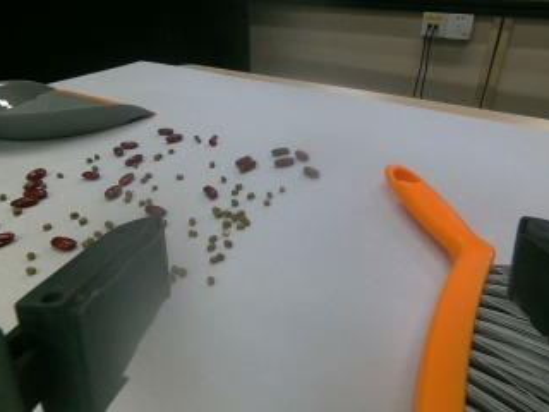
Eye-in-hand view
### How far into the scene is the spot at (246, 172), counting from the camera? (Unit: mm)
About 299 millimeters from the camera.

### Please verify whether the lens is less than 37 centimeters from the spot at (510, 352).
Yes

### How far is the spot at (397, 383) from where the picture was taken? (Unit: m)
Roughly 0.143 meters.

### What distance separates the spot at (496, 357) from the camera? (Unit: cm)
Estimated at 14.8 centimeters.

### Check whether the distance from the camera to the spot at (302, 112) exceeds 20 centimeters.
Yes

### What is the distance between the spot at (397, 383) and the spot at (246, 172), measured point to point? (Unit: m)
Best guess: 0.197 meters.

